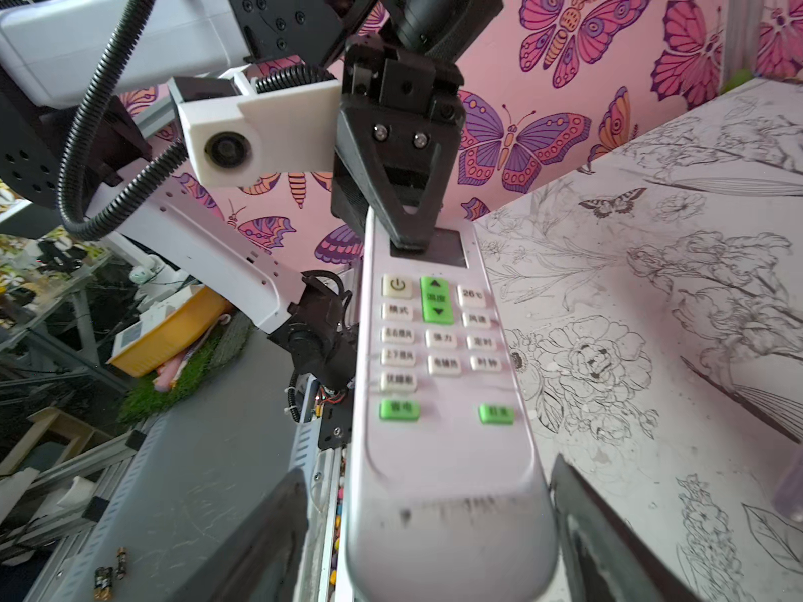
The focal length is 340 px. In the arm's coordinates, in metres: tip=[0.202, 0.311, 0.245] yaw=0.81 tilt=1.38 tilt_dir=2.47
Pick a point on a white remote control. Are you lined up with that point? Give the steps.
White remote control: pixel (451, 530)
Where the gripper would land if lowered straight down: (424, 486)
Offset right in the picture ≈ 0.009 m
Offset up in the picture ≈ -0.012 m
Picture right, in the arm's axes = (cos(yaw), sin(yaw)) = (cos(0.81), sin(0.81)) = (0.689, 0.724)
Picture up, in the arm's axes = (-sin(yaw), cos(yaw)) = (-0.724, 0.689)
Move = offset right × picture right + offset up × picture up = 0.009 × (0.689, 0.724) + (-0.012) × (-0.724, 0.689) = (0.015, -0.002) m
Goal = tip + move = (0.202, 0.311) + (0.015, -0.002) = (0.217, 0.309) m
Distance to move = √(0.015² + (-0.002)²) = 0.015 m
Lined up (within 0.02 m)? 0.015 < 0.02, so yes
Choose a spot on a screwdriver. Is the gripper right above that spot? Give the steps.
Screwdriver: pixel (799, 490)
Where the gripper would land if lowered straight down: (424, 486)
Offset right in the picture ≈ 0.173 m
Offset up in the picture ≈ 0.056 m
Picture right, in the arm's axes = (cos(yaw), sin(yaw)) = (cos(0.81), sin(0.81)) = (0.689, 0.724)
Picture up, in the arm's axes = (-sin(yaw), cos(yaw)) = (-0.724, 0.689)
Move = offset right × picture right + offset up × picture up = 0.173 × (0.689, 0.724) + 0.056 × (-0.724, 0.689) = (0.079, 0.164) m
Goal = tip + move = (0.202, 0.311) + (0.079, 0.164) = (0.281, 0.475) m
Distance to move = √(0.079² + 0.164²) = 0.182 m
Lined up (within 0.02 m)? 0.182 ≥ 0.02, so no
